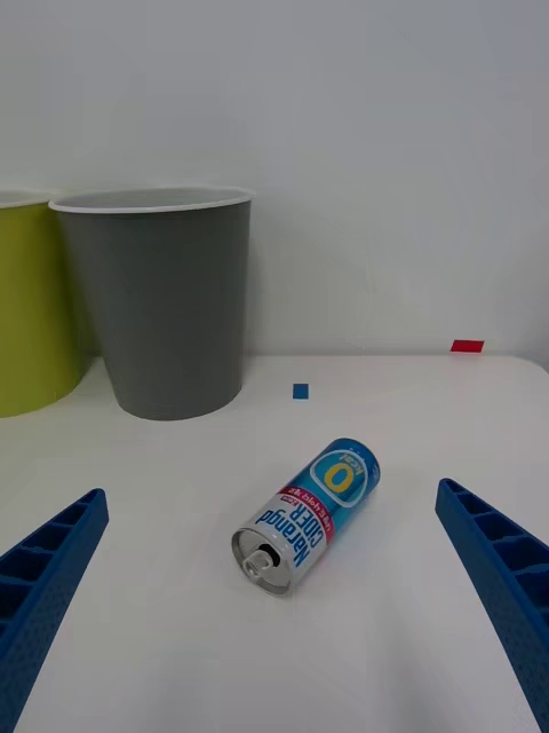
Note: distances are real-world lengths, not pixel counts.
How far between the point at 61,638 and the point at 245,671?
0.119 m

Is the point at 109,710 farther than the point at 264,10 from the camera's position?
No

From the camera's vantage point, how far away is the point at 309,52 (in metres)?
0.486

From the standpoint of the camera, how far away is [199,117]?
52.1cm

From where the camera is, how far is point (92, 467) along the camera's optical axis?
1.418ft

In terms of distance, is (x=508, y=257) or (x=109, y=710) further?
(x=508, y=257)

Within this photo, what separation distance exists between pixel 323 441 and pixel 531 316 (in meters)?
0.376

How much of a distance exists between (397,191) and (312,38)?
0.629 ft

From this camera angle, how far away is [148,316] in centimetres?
44.0

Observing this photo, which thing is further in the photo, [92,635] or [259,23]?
[259,23]

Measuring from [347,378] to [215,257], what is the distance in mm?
248

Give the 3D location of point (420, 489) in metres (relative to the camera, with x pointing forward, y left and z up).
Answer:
(0.400, -0.134, -0.107)

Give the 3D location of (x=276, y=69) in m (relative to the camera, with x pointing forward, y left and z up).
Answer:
(0.495, -0.007, 0.334)

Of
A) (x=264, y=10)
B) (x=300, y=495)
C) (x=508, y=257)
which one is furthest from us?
(x=508, y=257)

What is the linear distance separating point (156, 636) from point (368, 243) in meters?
0.492

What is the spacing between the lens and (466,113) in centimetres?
50.9

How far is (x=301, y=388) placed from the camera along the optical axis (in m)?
0.564

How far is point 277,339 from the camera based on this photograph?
2.145ft

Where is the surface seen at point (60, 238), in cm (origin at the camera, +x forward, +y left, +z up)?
(49.6, 23.3, 14.5)

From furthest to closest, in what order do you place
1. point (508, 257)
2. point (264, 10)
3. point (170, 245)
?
point (508, 257) > point (264, 10) > point (170, 245)

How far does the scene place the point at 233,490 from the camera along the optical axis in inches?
15.81

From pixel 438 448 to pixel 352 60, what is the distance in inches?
16.85

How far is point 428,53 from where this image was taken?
0.483 meters
